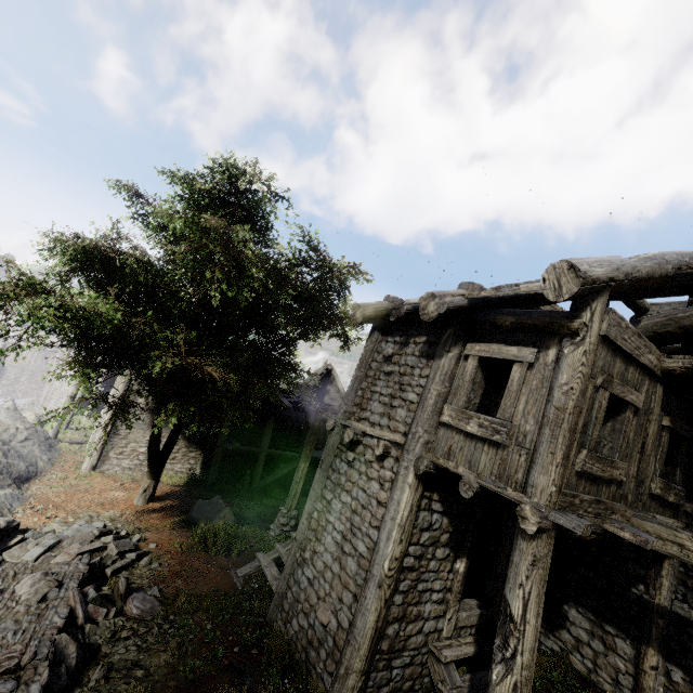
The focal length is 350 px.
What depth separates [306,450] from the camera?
1228 cm

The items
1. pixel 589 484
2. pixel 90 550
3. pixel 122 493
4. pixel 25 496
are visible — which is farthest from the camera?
pixel 122 493

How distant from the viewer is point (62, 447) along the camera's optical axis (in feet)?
63.3

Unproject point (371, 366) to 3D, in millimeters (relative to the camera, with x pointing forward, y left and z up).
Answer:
(8586, -631, -496)

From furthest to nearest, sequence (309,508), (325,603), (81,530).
(81,530)
(309,508)
(325,603)

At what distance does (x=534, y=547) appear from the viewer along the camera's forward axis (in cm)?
431

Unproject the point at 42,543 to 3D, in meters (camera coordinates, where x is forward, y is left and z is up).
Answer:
(9.15, 8.02, -5.19)

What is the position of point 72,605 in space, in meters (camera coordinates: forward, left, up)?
(6.83, 5.41, -5.11)

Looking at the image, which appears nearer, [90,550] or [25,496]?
[90,550]

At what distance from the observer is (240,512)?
48.0 ft

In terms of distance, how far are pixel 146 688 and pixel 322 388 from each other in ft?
77.7

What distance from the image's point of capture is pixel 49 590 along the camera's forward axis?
7.03 meters

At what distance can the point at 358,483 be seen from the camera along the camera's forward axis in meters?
7.27

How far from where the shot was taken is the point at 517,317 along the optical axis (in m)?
5.72

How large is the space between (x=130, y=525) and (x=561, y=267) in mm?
14542

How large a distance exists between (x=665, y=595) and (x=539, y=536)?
471 centimetres

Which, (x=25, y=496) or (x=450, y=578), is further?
(x=25, y=496)

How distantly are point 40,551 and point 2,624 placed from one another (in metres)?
3.31

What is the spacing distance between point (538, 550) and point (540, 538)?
0.14 meters

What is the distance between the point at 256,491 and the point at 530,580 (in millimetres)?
16747

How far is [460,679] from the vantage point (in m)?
6.19

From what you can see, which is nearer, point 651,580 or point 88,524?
point 651,580

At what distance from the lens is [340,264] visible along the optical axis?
35.9 ft
